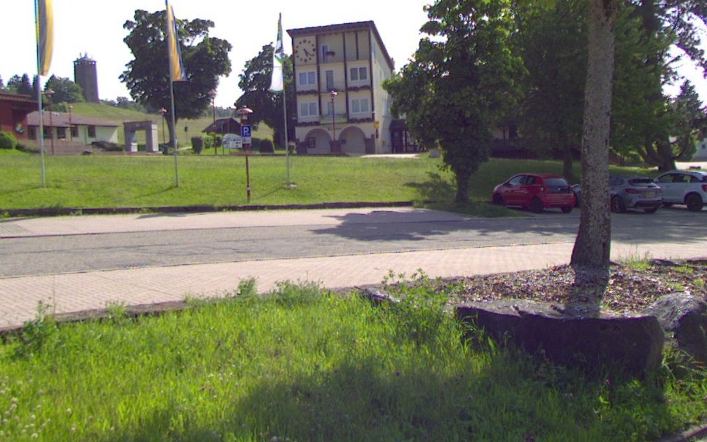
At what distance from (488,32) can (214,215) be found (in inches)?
479

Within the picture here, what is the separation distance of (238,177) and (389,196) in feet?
21.4

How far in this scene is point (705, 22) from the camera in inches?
1637

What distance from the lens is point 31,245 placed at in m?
14.1

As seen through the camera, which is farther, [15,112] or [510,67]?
[15,112]

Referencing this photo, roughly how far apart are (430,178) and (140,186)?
44.8 ft

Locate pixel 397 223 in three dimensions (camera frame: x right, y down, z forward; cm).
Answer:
(128, 6, 2107)

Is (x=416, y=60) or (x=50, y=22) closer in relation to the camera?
(x=50, y=22)

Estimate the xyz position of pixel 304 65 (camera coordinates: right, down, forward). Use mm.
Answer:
(-4900, -14753, 67652)

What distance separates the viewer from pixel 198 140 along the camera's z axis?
77.4 m

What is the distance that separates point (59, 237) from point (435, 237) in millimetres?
8992

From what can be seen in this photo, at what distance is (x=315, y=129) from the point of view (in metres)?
68.0

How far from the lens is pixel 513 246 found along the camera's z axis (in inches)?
602

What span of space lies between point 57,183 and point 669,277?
74.9 feet

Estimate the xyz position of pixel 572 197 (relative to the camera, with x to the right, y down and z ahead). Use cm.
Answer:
(826, -89, 2698)

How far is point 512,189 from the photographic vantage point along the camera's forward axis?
2824cm

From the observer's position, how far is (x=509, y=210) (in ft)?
82.9

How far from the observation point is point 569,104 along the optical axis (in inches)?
1371

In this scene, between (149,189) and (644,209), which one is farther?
(644,209)

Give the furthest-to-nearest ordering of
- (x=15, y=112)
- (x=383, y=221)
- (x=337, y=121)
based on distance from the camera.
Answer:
(x=15, y=112)
(x=337, y=121)
(x=383, y=221)

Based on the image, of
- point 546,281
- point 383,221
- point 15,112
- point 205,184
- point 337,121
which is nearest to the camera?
point 546,281

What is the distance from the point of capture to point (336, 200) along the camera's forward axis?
2802 cm

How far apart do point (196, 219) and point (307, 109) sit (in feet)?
160
